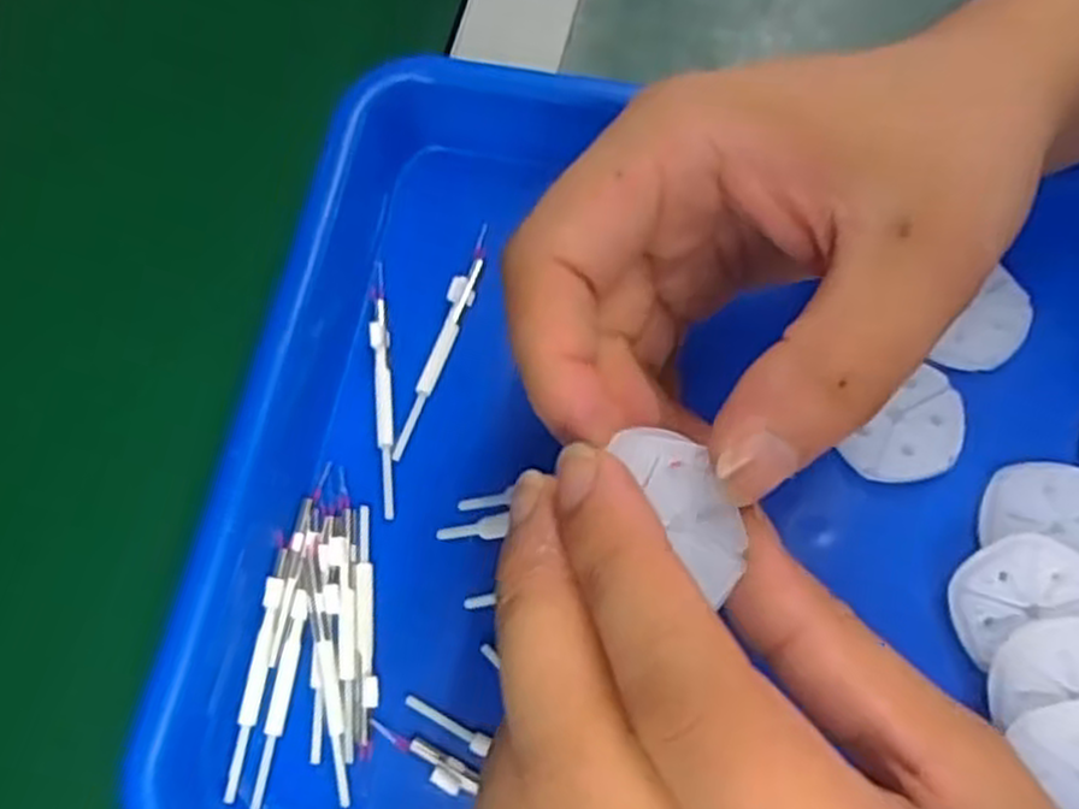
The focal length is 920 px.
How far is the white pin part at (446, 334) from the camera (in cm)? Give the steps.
Edges: (481, 233), (403, 455)
Actual size: about 7.2 cm
Apparent size = sqrt((481 - 403)^2 + (455 - 233)^2) = 235 px
Depth = focal length * actual size / apparent size = 920 * 7.2 / 235 = 28.2 cm
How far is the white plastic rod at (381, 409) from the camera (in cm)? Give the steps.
Edges: (375, 270), (389, 522)
Actual size: about 7.7 cm
Apparent size = sqrt((389 - 375)^2 + (522 - 270)^2) = 252 px
Depth = focal length * actual size / apparent size = 920 * 7.7 / 252 = 28.1 cm
